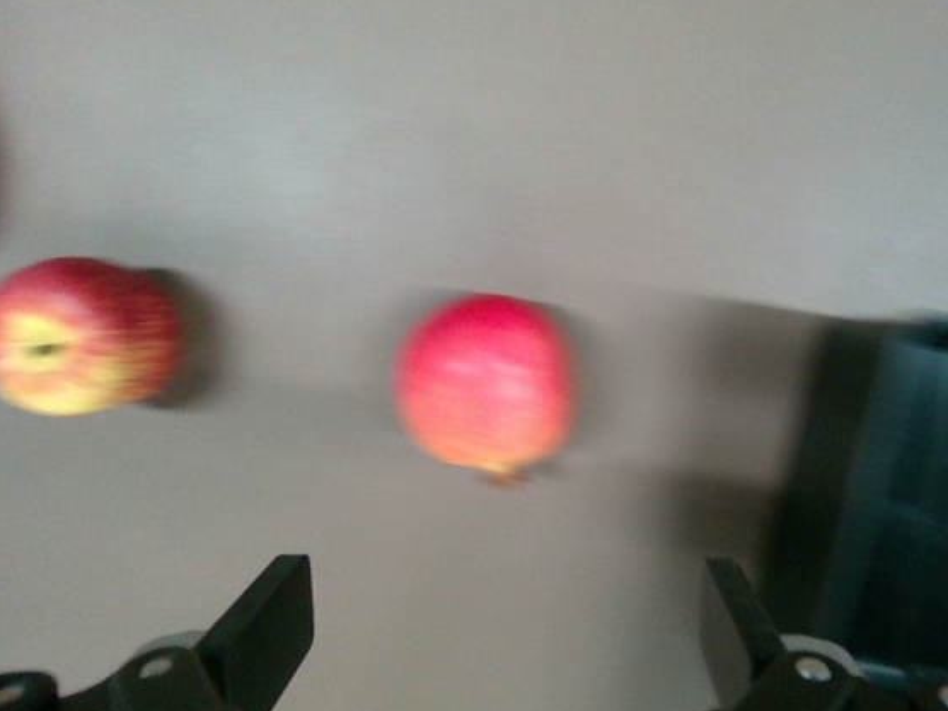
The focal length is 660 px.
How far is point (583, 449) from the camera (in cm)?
33.7
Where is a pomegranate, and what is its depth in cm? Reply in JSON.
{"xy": [486, 381], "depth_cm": 26.7}
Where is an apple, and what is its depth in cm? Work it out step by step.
Location: (82, 338)
Edge pixels: (91, 260), (91, 411)
Size in the image = 411 - 260 = 151 px
Physical size ≈ 6.8 cm
Depth = focal length × physical size / size in the image = 660 × 6.8 / 151 = 29.7 cm
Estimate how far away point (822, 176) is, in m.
0.313
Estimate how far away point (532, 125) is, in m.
0.317
